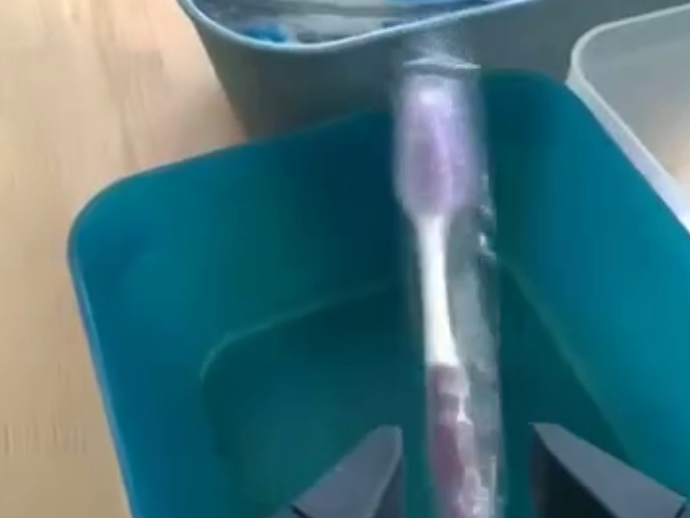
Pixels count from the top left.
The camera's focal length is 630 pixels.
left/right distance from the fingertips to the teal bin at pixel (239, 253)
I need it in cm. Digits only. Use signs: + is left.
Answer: 5.9
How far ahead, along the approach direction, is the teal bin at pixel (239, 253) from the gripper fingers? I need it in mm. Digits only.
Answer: 75
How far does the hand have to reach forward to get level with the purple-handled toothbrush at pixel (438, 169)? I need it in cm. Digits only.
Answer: 5.8
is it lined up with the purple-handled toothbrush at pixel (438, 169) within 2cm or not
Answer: No
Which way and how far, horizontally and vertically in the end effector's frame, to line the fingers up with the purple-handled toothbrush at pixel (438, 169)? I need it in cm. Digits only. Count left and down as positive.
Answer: 0.5, -4.0
